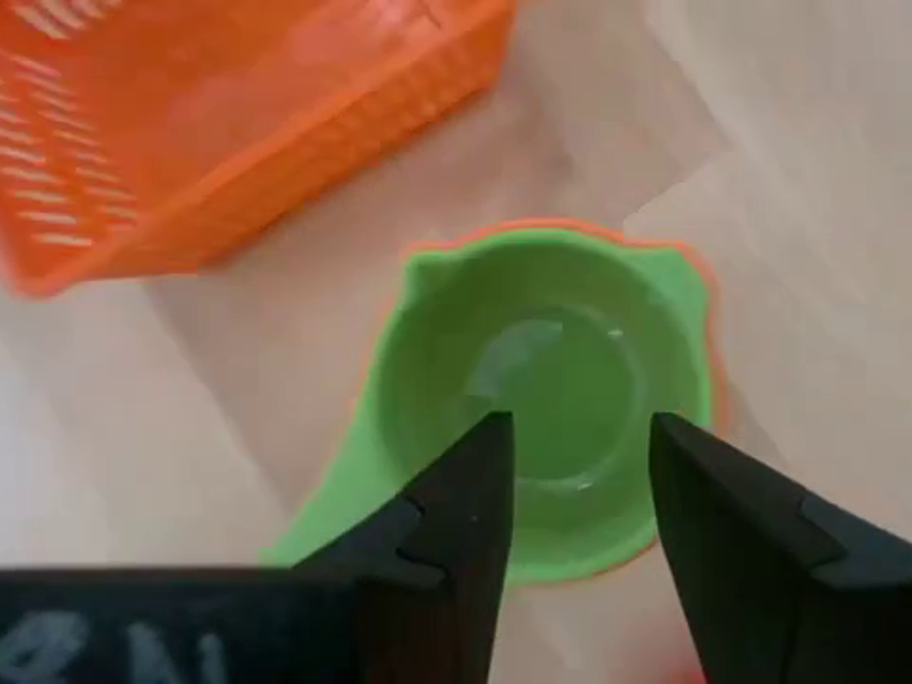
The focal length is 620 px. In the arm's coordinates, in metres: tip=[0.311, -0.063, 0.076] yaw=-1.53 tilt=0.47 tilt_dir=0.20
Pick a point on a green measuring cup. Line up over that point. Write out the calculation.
Green measuring cup: at (551, 409)
Where the gripper would land: (587, 430)
Offset right in the picture ≈ -0.011 m
Offset up in the picture ≈ 0.006 m
Picture right, in the arm's axes = (cos(yaw), sin(yaw)) = (cos(-1.53), sin(-1.53)) = (0.041, -0.999)
Picture up, in the arm's axes = (-sin(yaw), cos(yaw)) = (0.999, 0.041)
Move = offset right * picture right + offset up * picture up = -0.011 * (0.041, -0.999) + 0.006 * (0.999, 0.041) = (0.006, 0.011) m
Target = tip + move = (0.311, -0.063) + (0.006, 0.011) = (0.317, -0.052) m
Length of the move = sqrt(0.006^2 + 0.011^2) = 0.013 m
Lined up before the move (within 0.02 m)? 0.013 < 0.02, so yes
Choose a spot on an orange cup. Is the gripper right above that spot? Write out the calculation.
Orange cup: at (700, 285)
Where the gripper would land: (587, 430)
Offset right in the picture ≈ 0.025 m
Offset up in the picture ≈ 0.035 m
Picture right, in the arm's axes = (cos(yaw), sin(yaw)) = (cos(-1.53), sin(-1.53)) = (0.041, -0.999)
Picture up, in the arm's axes = (-sin(yaw), cos(yaw)) = (0.999, 0.041)
Move = offset right * picture right + offset up * picture up = 0.025 * (0.041, -0.999) + 0.035 * (0.999, 0.041) = (0.036, -0.024) m
Target = tip + move = (0.311, -0.063) + (0.036, -0.024) = (0.347, -0.087) m
Length of the move = sqrt(0.036^2 + (-0.024)^2) = 0.043 m
Lined up (within 0.02 m)? 0.043 >= 0.02, so no
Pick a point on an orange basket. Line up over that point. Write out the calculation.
Orange basket: at (209, 114)
Where the gripper would land: (587, 430)
Offset right in the picture ≈ -0.128 m
Offset up in the picture ≈ 0.104 m
Picture right, in the arm's axes = (cos(yaw), sin(yaw)) = (cos(-1.53), sin(-1.53)) = (0.041, -0.999)
Picture up, in the arm's axes = (-sin(yaw), cos(yaw)) = (0.999, 0.041)
Move = offset right * picture right + offset up * picture up = -0.128 * (0.041, -0.999) + 0.104 * (0.999, 0.041) = (0.099, 0.132) m
Target = tip + move = (0.311, -0.063) + (0.099, 0.132) = (0.410, 0.069) m
Length of the move = sqrt(0.099^2 + 0.132^2) = 0.165 m
Lined up before the move (within 0.02 m)? 0.165 >= 0.02, so no
